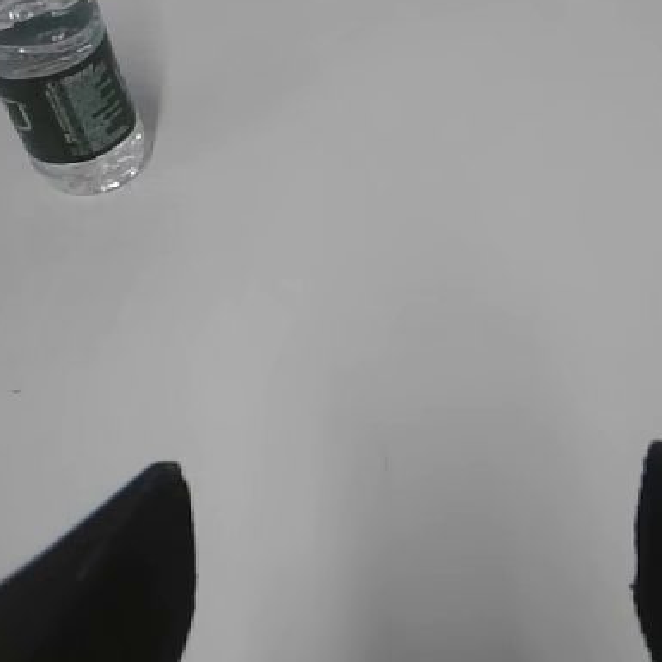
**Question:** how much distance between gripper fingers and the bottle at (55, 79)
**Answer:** Something like 13.9 in.

